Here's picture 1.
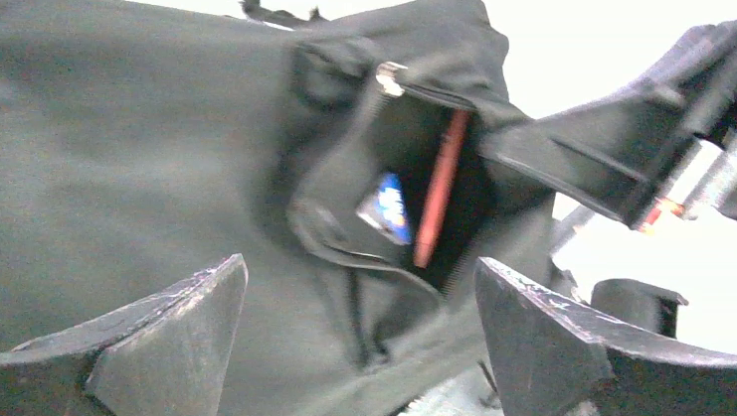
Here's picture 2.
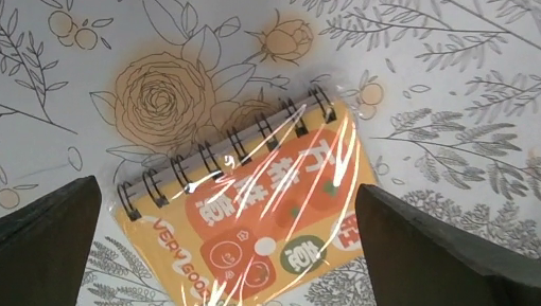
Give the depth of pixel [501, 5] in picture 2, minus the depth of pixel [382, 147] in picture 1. -115 millimetres.
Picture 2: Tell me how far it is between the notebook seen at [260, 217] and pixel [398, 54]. About 91 millimetres.
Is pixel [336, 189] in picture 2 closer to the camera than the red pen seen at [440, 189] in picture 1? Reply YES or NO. YES.
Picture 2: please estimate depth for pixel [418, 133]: About 211 millimetres.
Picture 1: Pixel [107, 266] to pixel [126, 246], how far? About 13 millimetres.
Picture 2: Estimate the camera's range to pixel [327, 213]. About 205 millimetres.
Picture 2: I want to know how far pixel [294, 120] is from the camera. About 188 millimetres.
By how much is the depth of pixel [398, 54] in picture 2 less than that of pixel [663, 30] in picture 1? 364 millimetres.
